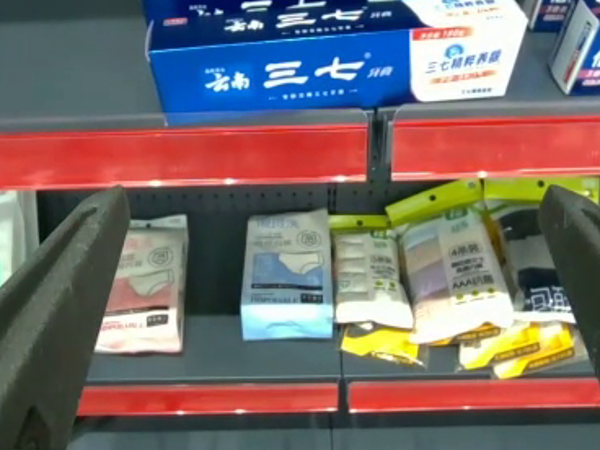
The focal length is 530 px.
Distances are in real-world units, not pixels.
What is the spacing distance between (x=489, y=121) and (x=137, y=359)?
522 mm

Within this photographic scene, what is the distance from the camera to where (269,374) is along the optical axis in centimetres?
65.0

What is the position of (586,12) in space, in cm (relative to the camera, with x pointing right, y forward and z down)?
(16.8, 31.4, -12.5)

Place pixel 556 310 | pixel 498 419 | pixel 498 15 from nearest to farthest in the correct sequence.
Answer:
pixel 498 15 → pixel 556 310 → pixel 498 419

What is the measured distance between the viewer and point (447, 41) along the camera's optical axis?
0.302 metres

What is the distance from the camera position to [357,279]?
26.90 inches

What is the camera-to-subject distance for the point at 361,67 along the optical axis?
308mm

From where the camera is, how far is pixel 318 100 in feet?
1.053

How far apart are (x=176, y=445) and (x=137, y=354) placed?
1.200 feet

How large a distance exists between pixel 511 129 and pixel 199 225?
0.528 m

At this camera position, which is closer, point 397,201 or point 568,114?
point 568,114

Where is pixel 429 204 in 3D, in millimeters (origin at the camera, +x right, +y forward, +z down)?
(179, 745, -28)

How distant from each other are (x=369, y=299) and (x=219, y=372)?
205mm

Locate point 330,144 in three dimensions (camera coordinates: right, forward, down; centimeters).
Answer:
(1.8, 32.9, -5.0)

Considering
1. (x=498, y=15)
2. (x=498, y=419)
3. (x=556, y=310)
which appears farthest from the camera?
(x=498, y=419)

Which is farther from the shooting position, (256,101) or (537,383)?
(537,383)

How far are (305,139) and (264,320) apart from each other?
14.89 inches

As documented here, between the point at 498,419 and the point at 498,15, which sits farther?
the point at 498,419

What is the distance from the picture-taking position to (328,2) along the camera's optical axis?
0.361 m

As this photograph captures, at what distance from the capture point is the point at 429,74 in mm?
316

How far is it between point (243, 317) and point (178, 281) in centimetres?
9.9

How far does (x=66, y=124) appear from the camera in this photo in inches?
12.93

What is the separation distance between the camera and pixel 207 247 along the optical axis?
763mm
